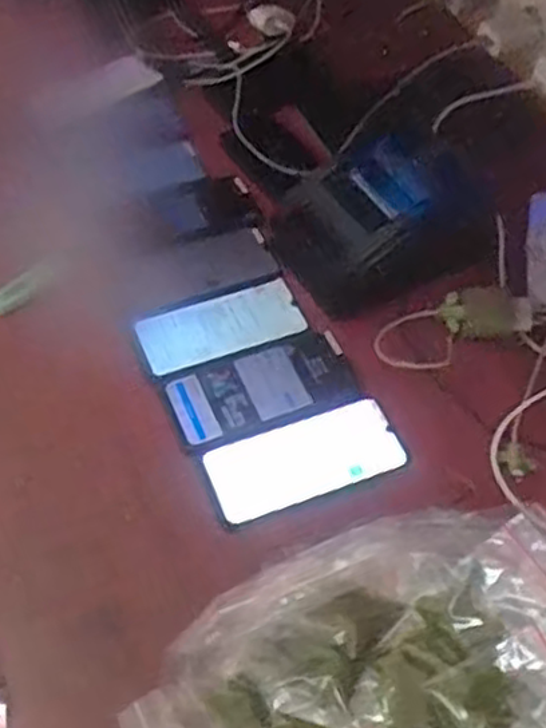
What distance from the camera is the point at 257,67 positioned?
102.3 cm

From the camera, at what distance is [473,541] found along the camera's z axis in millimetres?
580

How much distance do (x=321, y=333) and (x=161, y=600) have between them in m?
0.28

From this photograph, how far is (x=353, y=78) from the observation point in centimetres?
102.9

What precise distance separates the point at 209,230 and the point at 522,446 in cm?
37.3

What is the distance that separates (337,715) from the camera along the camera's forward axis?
1.755 ft

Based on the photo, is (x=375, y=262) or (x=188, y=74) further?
(x=188, y=74)

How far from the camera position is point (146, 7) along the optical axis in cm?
110.9

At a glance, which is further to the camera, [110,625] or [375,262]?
[375,262]

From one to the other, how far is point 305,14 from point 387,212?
1.209 feet

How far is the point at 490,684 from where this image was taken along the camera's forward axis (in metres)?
0.53

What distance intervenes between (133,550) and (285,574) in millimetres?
149

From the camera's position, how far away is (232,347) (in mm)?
784

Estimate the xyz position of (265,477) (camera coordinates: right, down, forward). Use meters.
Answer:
(-0.006, 0.094, 0.706)

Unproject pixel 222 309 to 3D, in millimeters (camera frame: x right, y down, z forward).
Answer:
(-47, -50, 805)

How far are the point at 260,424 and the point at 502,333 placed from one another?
9.66 inches

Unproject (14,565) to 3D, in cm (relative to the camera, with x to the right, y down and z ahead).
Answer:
(-20.5, 16.0, 67.1)

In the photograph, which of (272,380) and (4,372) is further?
(4,372)

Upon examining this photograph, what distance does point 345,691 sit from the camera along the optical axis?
54.3 cm

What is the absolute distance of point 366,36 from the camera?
3.292ft

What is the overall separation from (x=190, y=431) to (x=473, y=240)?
30.7cm

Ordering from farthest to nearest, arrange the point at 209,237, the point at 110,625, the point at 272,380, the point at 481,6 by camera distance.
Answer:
the point at 481,6 → the point at 209,237 → the point at 272,380 → the point at 110,625

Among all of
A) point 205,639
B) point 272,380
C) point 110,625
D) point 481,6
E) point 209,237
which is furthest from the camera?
point 481,6
